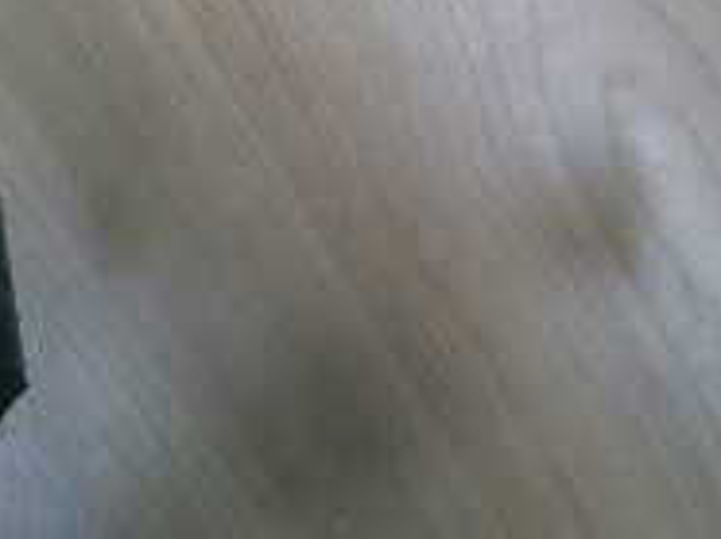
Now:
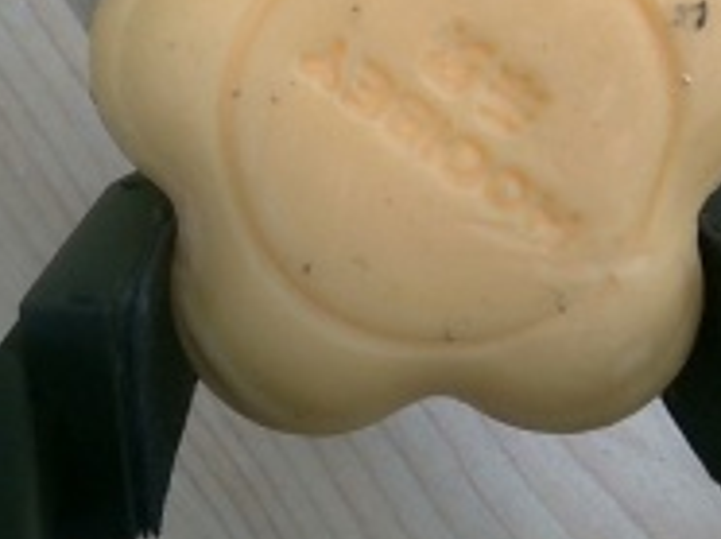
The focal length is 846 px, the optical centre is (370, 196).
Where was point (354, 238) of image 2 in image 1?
out of view
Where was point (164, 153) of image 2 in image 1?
moved
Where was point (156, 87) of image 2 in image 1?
moved
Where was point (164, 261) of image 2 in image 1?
on the gripper
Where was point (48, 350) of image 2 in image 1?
on the gripper
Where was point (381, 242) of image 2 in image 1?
out of view
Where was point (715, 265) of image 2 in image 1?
on the gripper
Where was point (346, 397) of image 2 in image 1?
moved
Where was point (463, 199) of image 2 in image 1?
out of view
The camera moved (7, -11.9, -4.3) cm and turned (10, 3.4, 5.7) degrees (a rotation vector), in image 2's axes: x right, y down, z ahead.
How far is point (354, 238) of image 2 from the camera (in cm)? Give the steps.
In image 1: out of view, so can't triangulate
Depth by eye ~ 6.9 cm
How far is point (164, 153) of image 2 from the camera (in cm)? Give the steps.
In image 1: it moved, so can't triangulate
Depth by eye ~ 7.1 cm
